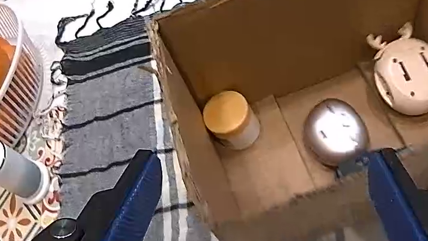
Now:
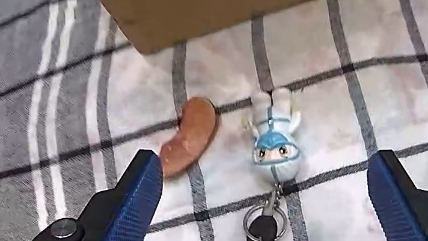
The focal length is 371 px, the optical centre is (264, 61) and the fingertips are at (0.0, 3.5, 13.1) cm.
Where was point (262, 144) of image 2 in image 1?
out of view
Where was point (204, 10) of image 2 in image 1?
[296, 228]
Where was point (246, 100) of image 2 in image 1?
out of view
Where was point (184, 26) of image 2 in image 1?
out of view
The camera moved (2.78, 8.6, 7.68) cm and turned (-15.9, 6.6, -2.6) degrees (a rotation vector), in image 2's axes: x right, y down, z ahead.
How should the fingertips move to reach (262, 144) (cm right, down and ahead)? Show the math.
Match in image 1: out of view, so can't triangulate
Estimated depth ≈ 18.8 cm
Right of the camera = (x − centre x) × depth / focal length = (262 − 264) × 18.8 / 371 = -0.1 cm
Down from the camera = (y − centre y) × depth / focal length = (144 − 61) × 18.8 / 371 = 4.2 cm
Offset = (right, down, depth) − fingertips = (-0.1, 4.2, 18.8) − (0.0, 3.5, 13.1) = (-0.1, 0.7, 5.7) cm
Is that point where the fingertips would close? no
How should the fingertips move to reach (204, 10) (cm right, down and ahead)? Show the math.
Match in image 1: (296, 228)
Lens distortion: too large to triangulate
Estimated depth ≈ 20.0 cm
Right of the camera = (x − centre x) × depth / focal length = (204 − 264) × 20.0 / 371 = -3.2 cm
Down from the camera = (y − centre y) × depth / focal length = (10 − 61) × 20.0 / 371 = -2.7 cm
Offset = (right, down, depth) − fingertips = (-3.2, -2.7, 20.0) − (0.0, 3.5, 13.1) = (-3.2, -6.2, 6.9) cm
Is that point where the fingertips would close? no
